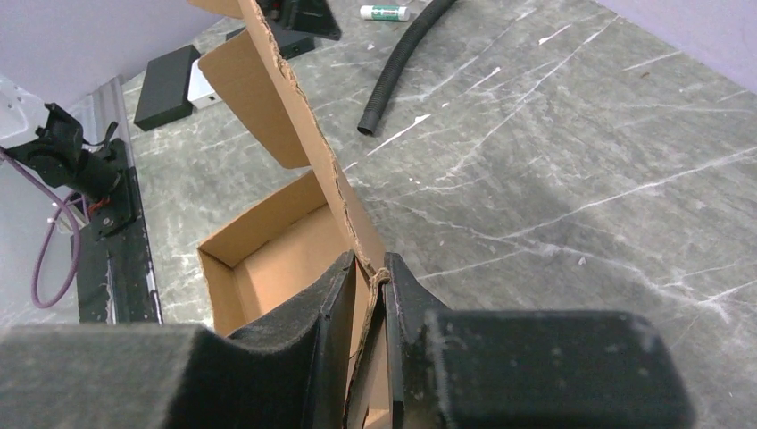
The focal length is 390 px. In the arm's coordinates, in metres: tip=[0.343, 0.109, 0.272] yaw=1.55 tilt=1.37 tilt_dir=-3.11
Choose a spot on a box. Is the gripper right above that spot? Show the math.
Box: at (287, 237)
Going straight down, the gripper lands at: (370, 261)
Offset right in the picture ≈ -0.197 m
Offset up in the picture ≈ 0.149 m
Picture right, in the arm's axes = (cos(yaw), sin(yaw)) = (cos(1.55), sin(1.55)) = (0.021, 1.000)
Picture up, in the arm's axes = (-sin(yaw), cos(yaw)) = (-1.000, 0.021)
Move = offset right * picture right + offset up * picture up = -0.197 * (0.021, 1.000) + 0.149 * (-1.000, 0.021) = (-0.153, -0.194) m
New position = tip + move = (0.343, 0.109) + (-0.153, -0.194) = (0.190, -0.085) m
Distance to move = sqrt((-0.153)^2 + (-0.194)^2) = 0.247 m
Lined up (within 0.02 m)? 0.247 >= 0.02, so no
